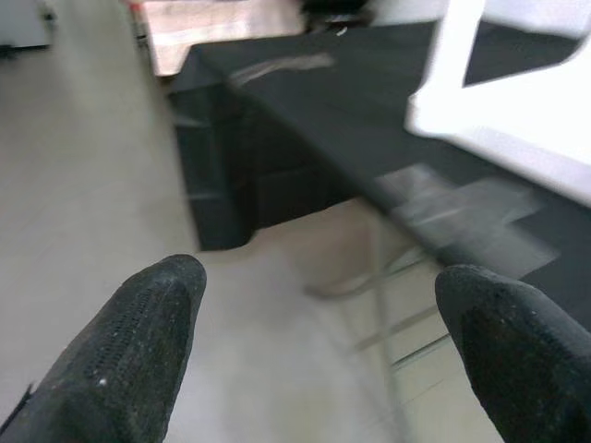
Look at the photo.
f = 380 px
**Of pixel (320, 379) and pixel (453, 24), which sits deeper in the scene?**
pixel (320, 379)

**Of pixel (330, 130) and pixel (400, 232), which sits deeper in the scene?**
pixel (330, 130)

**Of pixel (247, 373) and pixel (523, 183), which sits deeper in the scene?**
pixel (247, 373)

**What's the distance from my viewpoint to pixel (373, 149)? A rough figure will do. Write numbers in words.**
fifteen inches

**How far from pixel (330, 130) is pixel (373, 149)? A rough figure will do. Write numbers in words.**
two inches

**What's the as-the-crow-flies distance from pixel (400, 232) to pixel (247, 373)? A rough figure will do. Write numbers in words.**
twenty-seven inches

